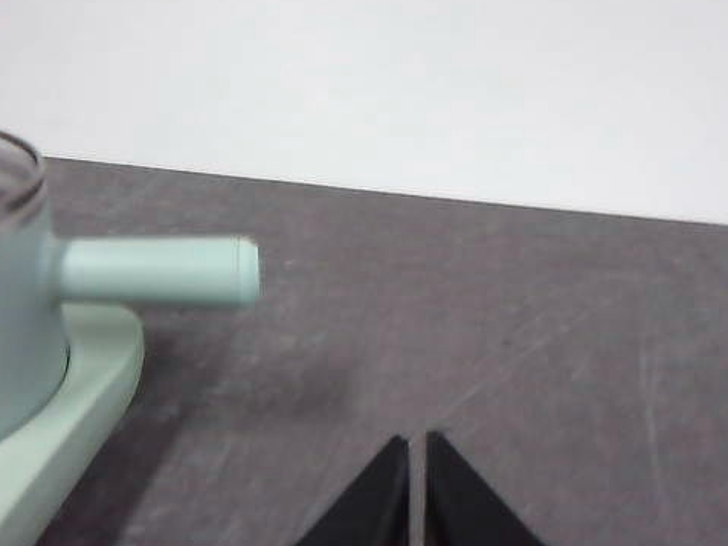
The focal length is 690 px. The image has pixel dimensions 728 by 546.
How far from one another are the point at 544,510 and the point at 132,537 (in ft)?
0.632

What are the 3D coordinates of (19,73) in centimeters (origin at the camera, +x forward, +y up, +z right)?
(75.3, 20.7, -35.7)

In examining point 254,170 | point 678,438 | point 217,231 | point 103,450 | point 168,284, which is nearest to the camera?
point 168,284

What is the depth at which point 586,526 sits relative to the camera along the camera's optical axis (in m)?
0.326

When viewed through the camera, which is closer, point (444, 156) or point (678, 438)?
point (678, 438)

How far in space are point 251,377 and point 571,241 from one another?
0.372 meters

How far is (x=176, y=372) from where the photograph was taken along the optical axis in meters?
0.424

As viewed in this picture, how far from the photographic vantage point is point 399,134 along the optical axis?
73.1 centimetres

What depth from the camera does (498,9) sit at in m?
0.668

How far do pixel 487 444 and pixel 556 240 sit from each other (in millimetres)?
332

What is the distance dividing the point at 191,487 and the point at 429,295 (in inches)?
10.11

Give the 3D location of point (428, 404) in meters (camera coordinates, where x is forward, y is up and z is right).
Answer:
(0.408, -0.079, 0.038)

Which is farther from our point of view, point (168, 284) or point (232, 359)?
point (232, 359)

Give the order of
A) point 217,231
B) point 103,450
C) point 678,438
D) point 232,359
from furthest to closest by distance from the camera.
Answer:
point 217,231 → point 232,359 → point 678,438 → point 103,450

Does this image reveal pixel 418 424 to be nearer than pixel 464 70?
Yes

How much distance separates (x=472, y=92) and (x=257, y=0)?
23.0 cm

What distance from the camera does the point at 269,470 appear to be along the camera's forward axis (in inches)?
13.80

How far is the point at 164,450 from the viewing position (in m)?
0.360

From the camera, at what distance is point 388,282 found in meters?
0.553

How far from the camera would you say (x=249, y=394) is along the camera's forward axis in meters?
0.408

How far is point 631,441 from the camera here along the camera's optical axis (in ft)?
1.265

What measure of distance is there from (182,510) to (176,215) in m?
0.371

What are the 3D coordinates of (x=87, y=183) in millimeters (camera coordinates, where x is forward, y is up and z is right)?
(703, 87, -270)
